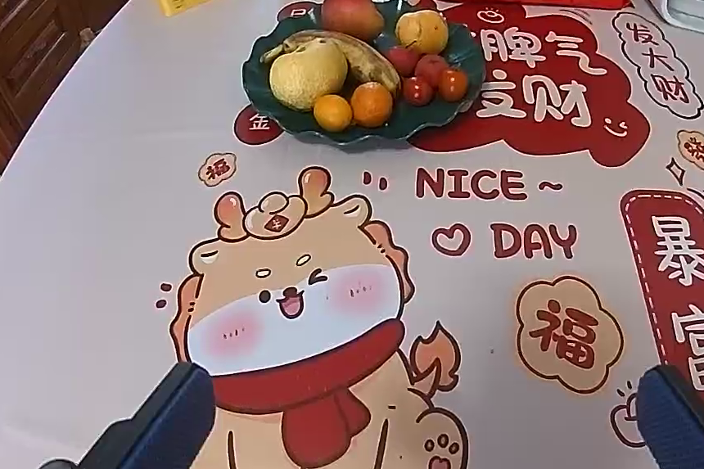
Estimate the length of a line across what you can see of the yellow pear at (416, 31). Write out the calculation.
Physical span ~ 5.3 cm
Edge pixels: (395, 31), (448, 31)
Span in the image = 448 - 395 = 53 px
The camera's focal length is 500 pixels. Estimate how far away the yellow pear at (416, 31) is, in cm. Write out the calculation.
Distance from the camera = focal length * physical span / span in the image = 500 * 5.3 / 53 = 50.0 cm
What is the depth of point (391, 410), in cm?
30.9
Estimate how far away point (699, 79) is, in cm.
54.3
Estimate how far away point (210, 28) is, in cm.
56.7
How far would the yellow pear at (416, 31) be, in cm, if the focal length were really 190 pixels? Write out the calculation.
Distance from the camera = focal length * physical span / span in the image = 190 * 5.3 / 53 = 19.0 cm
